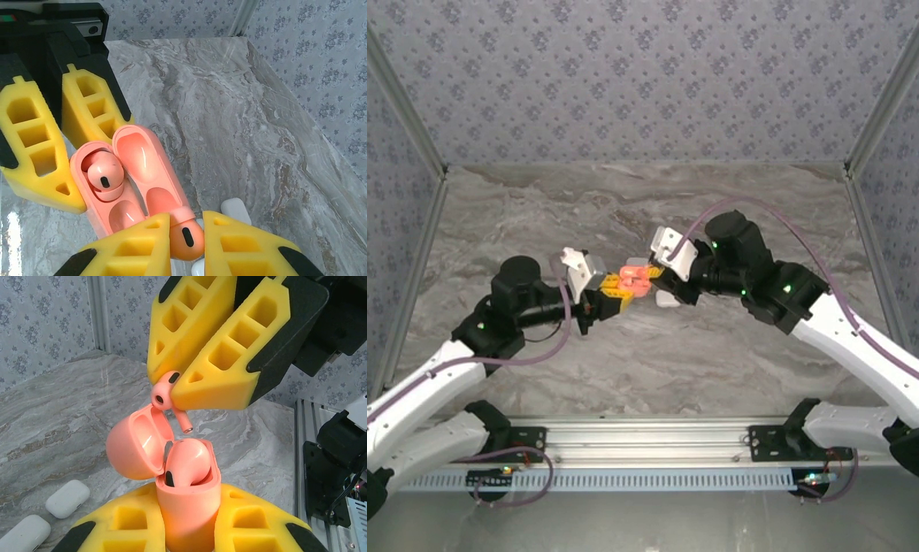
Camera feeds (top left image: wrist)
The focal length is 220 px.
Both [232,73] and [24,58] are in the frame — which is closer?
[24,58]

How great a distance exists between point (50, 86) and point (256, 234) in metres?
0.127

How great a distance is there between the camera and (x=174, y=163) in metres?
0.442

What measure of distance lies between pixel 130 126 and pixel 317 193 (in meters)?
0.504

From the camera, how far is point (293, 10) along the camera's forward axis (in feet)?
2.049

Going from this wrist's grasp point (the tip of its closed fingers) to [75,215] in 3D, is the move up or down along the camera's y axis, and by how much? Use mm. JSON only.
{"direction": "down", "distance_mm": 86}

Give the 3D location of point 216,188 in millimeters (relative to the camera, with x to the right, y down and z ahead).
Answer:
(62, 96, 432)

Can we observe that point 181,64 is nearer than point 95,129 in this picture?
No

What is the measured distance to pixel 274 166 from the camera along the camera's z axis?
0.493m

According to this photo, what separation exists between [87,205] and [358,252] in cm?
52.7

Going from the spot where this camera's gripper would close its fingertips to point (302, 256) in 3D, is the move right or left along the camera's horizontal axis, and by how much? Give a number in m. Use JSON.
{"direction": "right", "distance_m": 0.030}

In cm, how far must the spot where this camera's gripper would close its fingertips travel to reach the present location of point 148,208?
2.2

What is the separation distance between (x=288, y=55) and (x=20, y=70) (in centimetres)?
71.8

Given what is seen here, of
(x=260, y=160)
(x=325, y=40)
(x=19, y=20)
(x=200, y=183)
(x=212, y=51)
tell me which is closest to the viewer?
(x=19, y=20)

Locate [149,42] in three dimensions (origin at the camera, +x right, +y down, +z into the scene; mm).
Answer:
(-100, -276, 642)

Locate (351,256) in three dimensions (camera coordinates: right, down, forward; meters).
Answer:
(0.312, 0.220, 0.414)

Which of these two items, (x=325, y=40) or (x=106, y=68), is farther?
(x=325, y=40)

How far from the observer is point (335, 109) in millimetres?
569

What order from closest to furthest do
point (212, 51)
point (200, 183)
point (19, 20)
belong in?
point (19, 20)
point (200, 183)
point (212, 51)

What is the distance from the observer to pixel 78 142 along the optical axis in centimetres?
13.0

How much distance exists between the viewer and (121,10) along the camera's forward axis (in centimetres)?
62.2

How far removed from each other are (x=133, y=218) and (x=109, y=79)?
7.3 centimetres

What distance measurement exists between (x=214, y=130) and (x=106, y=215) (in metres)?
0.428

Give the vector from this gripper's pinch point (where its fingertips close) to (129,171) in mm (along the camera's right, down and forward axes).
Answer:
(-27, -20, 12)

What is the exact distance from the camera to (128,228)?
0.076m

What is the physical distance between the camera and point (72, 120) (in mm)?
119

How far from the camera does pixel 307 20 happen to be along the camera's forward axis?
1.944ft
